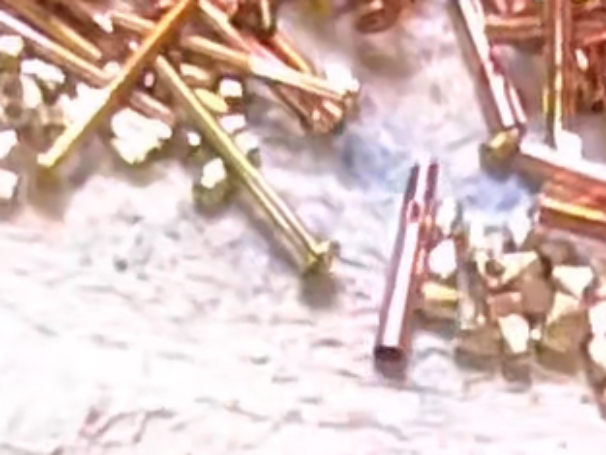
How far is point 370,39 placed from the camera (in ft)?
1.148

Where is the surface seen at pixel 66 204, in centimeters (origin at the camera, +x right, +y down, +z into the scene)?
(-5.7, -0.6, 28.9)

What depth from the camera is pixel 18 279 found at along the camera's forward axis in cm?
27.1

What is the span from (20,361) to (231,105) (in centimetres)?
9.7

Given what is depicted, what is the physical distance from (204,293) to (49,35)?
0.272 ft

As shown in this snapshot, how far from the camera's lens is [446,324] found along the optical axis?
28.8 centimetres

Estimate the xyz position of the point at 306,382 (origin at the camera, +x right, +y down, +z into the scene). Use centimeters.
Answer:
(0.0, 3.4, 27.0)

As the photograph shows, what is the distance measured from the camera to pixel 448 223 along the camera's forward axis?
30.6 centimetres

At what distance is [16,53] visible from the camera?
30.5cm

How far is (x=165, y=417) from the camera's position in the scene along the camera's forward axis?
0.826 ft

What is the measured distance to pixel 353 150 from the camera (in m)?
0.324

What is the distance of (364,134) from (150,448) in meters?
0.117

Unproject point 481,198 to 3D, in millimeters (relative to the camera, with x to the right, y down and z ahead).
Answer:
(45, -8, 320)

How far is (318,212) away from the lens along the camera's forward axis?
0.303m

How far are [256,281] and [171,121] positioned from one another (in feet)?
0.166

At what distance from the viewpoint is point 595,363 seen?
0.289 metres
